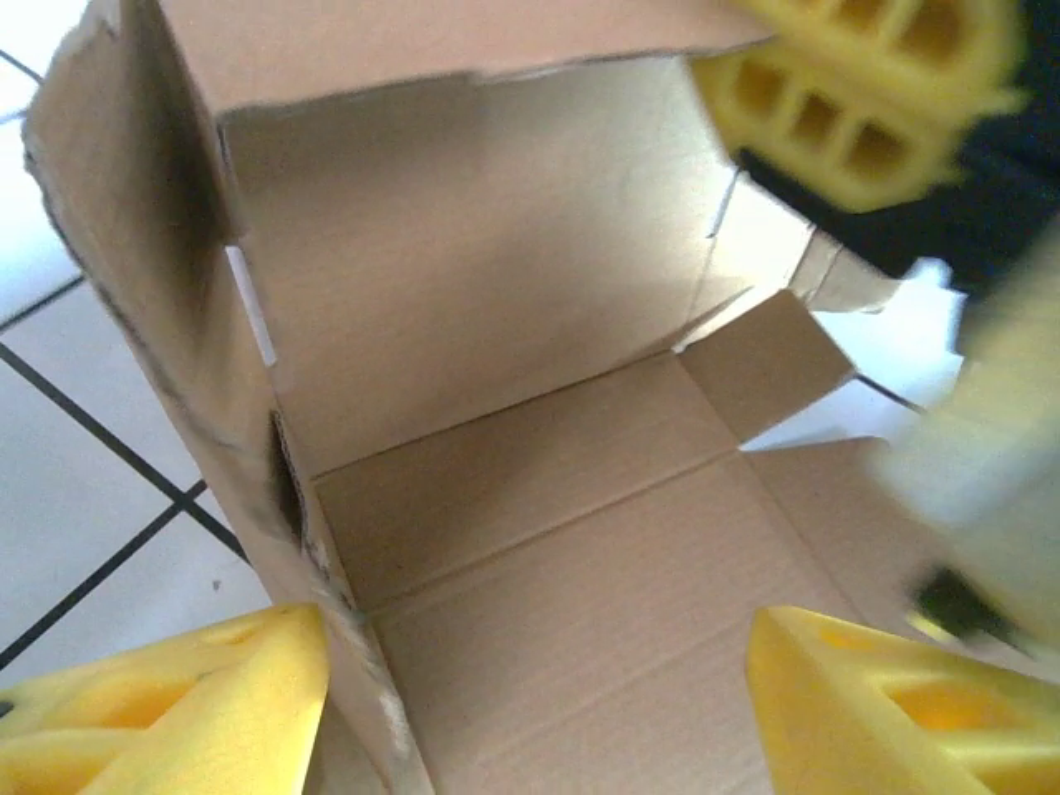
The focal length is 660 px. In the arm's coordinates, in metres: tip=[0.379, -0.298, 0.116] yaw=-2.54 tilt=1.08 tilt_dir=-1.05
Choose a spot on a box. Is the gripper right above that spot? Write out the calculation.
Box: at (496, 297)
Where the gripper would land: (482, 743)
Error right in the picture ~ -0.005 m (measured parallel to the ground, though from here the point appears right of the landing spot)
Error up in the picture ~ 0.108 m
Picture right, in the arm's axes = (cos(yaw), sin(yaw)) = (cos(-2.54), sin(-2.54)) = (-0.824, -0.566)
Picture up, in the arm's axes = (-sin(yaw), cos(yaw)) = (0.566, -0.824)
Move = error right * picture right + error up * picture up = -0.005 * (-0.824, -0.566) + 0.108 * (0.566, -0.824) = (0.065, -0.086) m
Goal = tip + move = (0.379, -0.298) + (0.065, -0.086) = (0.444, -0.384) m
Distance to move = sqrt(0.065**2 + (-0.086)**2) = 0.108 m
Lined up (within 0.02 m)? 0.108 >= 0.02, so no
